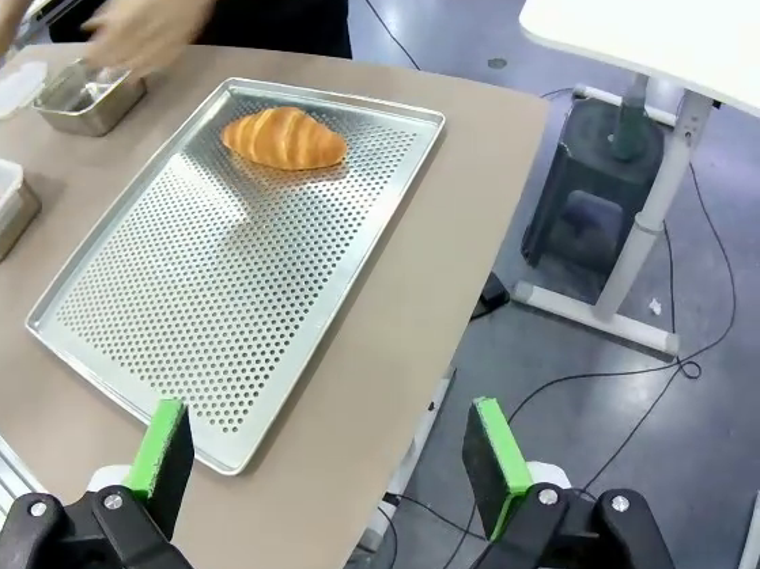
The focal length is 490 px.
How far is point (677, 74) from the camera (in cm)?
48.3
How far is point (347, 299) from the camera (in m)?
0.410
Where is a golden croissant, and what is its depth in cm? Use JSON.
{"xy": [284, 137], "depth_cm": 47.7}
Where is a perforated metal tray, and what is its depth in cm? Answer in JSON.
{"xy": [229, 289], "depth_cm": 44.1}
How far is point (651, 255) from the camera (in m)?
1.272
